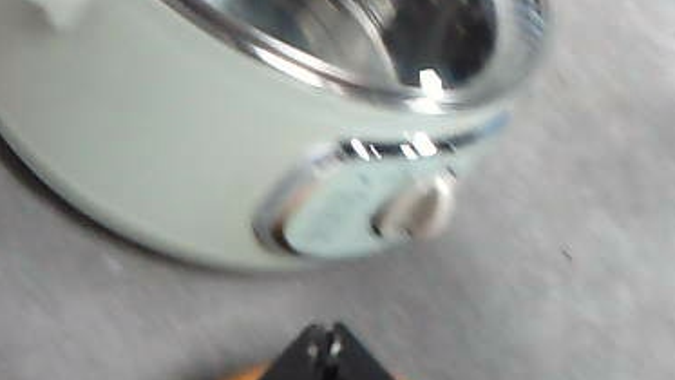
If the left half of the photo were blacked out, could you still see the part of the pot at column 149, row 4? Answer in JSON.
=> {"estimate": "no"}
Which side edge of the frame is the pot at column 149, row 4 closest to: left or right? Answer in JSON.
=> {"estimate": "left"}
